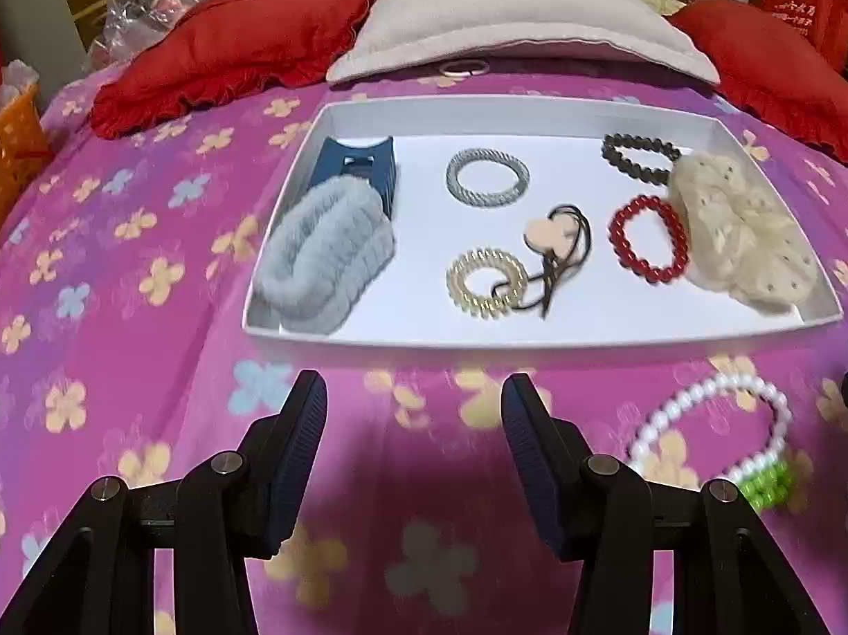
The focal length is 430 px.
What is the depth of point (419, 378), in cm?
19.8
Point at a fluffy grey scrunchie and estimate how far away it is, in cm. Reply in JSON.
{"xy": [334, 240], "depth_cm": 19.9}
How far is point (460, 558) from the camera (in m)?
0.145
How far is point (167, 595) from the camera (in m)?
0.130
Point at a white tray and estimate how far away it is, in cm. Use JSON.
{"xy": [603, 308], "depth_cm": 21.2}
